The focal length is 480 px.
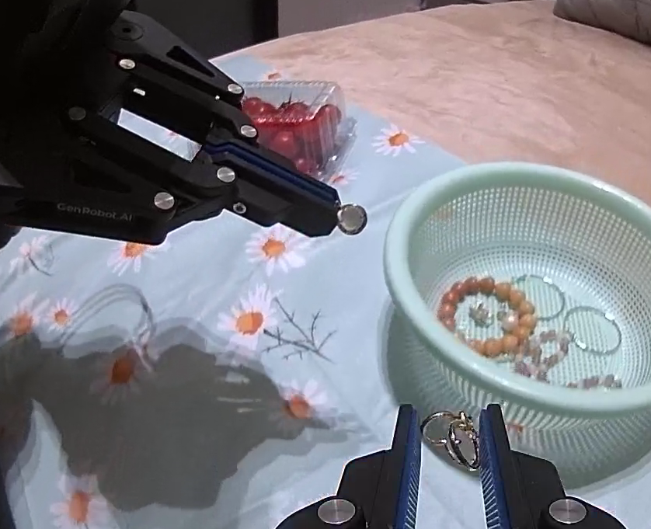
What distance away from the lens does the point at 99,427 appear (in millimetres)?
281

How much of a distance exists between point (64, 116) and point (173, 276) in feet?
0.770

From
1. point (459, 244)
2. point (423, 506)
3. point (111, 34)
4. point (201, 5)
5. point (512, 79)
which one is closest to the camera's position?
point (111, 34)

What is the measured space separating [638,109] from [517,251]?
1.565 feet

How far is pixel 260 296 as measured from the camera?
13.92 inches

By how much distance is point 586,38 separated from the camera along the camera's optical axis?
0.976 meters

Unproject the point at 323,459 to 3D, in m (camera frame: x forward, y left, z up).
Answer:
(0.257, 0.004, -0.109)

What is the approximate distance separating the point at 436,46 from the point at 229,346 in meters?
0.741

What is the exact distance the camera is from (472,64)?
73.8 centimetres

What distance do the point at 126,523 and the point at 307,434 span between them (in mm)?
126

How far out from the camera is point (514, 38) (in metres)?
0.903

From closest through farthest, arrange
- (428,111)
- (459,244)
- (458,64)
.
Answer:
(459,244) < (428,111) < (458,64)

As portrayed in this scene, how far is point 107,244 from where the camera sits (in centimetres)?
41.8

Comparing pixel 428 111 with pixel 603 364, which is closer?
pixel 603 364

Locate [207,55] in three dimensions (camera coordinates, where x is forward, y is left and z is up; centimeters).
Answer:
(182.3, 52.8, 85.6)

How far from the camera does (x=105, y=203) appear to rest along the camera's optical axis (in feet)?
0.473

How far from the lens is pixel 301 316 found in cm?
33.8

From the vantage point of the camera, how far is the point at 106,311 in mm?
356

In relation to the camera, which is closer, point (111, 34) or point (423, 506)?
point (111, 34)

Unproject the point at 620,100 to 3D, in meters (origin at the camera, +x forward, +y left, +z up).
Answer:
(0.633, -0.455, 0.278)

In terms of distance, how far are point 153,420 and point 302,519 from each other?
0.770ft

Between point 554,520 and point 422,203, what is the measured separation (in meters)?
0.249

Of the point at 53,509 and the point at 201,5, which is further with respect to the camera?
the point at 201,5
